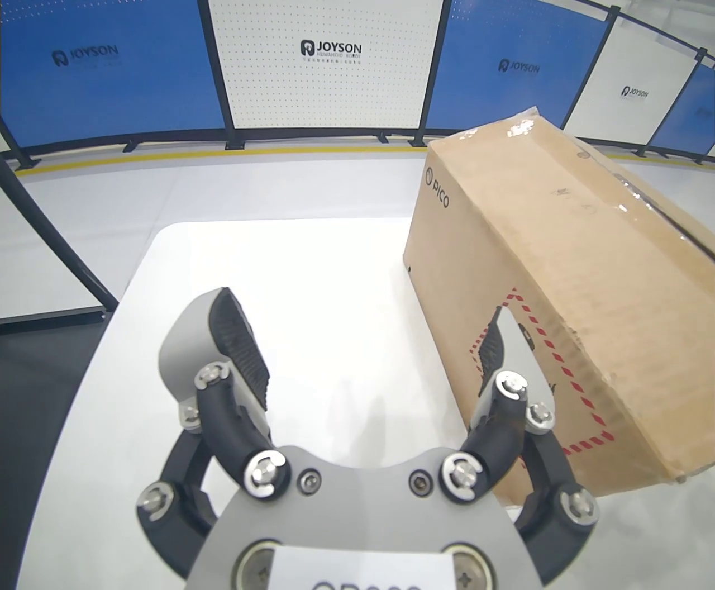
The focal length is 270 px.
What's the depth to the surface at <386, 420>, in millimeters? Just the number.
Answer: 254
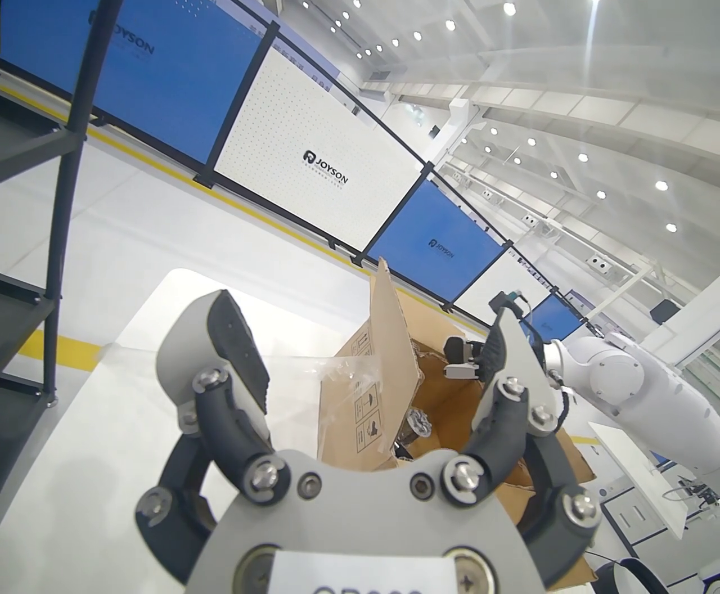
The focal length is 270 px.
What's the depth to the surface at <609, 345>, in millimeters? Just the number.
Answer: 387
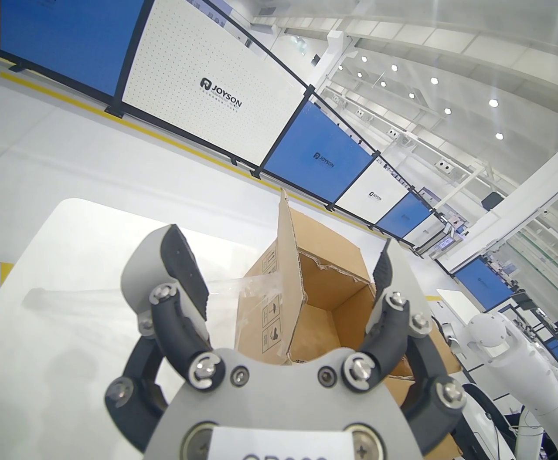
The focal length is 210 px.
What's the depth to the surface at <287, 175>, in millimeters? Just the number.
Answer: 2778
